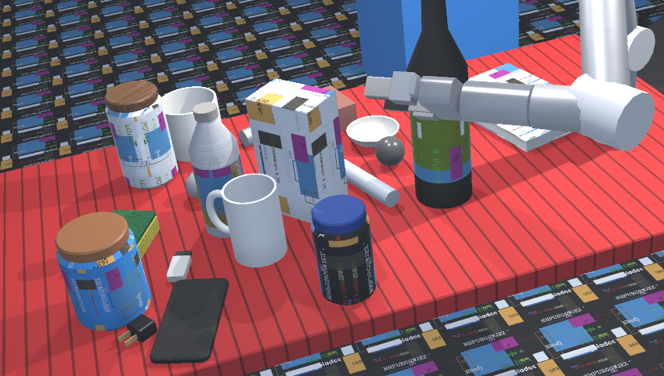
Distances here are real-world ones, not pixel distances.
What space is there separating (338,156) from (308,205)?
75mm

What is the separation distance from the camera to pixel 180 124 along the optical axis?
134.8cm

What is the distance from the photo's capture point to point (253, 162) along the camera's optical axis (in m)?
1.359

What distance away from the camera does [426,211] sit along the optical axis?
3.942 ft

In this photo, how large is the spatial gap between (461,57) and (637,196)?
29.7 centimetres

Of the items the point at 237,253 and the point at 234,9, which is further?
the point at 234,9

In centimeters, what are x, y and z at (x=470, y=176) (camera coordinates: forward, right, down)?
(120.1, 18.2, -1.5)

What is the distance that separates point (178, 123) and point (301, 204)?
0.264m

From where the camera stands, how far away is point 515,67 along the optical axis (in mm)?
1484

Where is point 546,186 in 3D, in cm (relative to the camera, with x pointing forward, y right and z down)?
(122.0, 28.7, -0.3)

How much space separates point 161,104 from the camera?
4.235ft

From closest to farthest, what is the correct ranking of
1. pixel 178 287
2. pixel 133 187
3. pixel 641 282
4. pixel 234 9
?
1. pixel 178 287
2. pixel 133 187
3. pixel 641 282
4. pixel 234 9

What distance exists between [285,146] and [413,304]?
265mm

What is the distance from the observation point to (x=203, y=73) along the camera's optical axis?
132.42 inches

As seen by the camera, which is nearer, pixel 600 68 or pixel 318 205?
pixel 600 68

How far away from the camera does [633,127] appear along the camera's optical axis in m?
0.855

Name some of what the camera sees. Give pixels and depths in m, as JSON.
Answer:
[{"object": "jar", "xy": [102, 270], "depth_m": 1.020}, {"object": "ball", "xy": [390, 151], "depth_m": 1.278}]

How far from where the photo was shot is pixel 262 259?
44.72 inches
